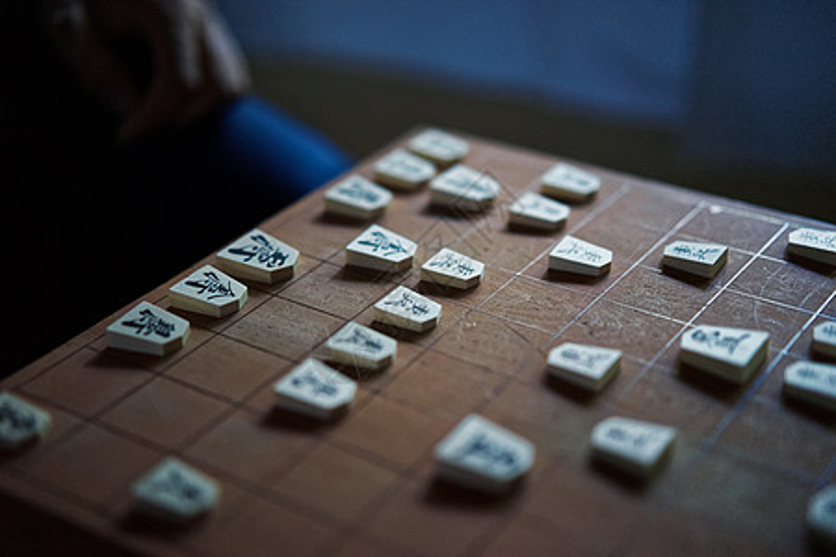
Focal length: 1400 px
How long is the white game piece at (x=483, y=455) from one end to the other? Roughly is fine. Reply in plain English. It comes to about 3 cm.
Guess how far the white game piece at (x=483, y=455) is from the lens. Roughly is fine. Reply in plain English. The white game piece at (x=483, y=455) sits about 40 cm away.
